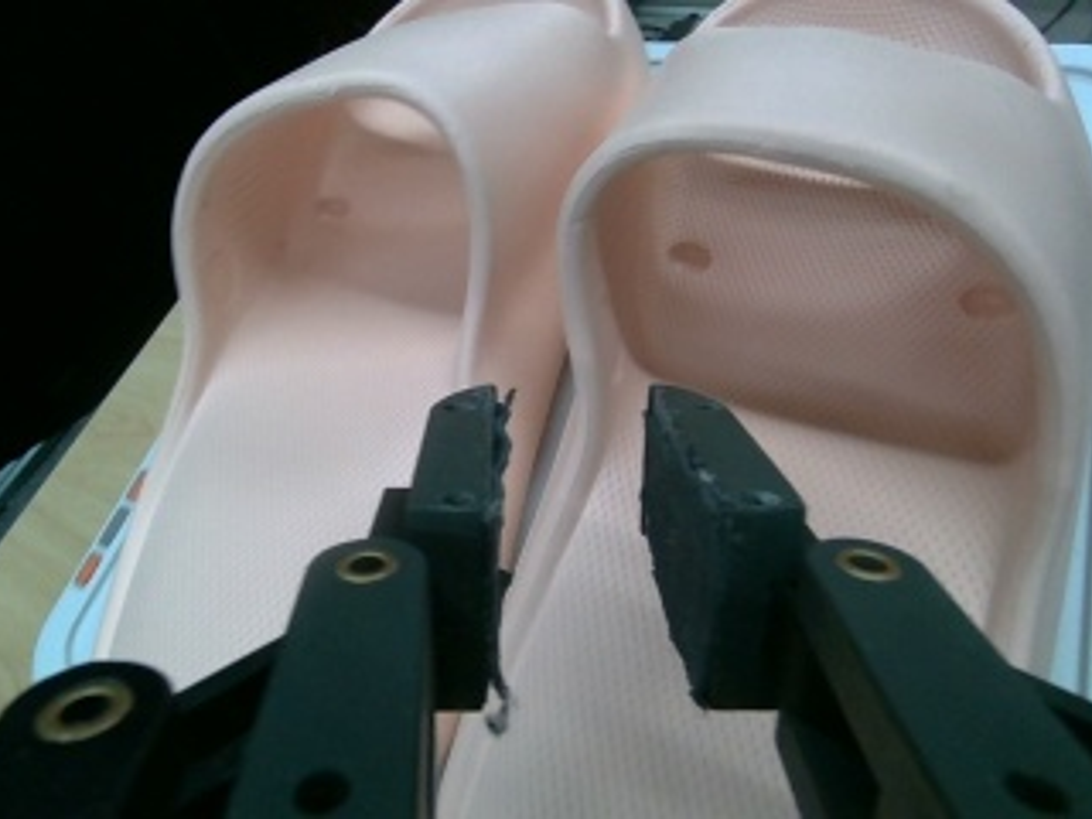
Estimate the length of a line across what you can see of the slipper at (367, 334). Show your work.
Physical size ≈ 9.9 cm
Endpoints: (177, 281), (555, 388)
Size in the image = √((555 - 177)² + (388 - 281)²) = 393 px
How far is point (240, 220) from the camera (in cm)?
19.9
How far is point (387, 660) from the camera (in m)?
0.06
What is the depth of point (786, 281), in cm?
17.1
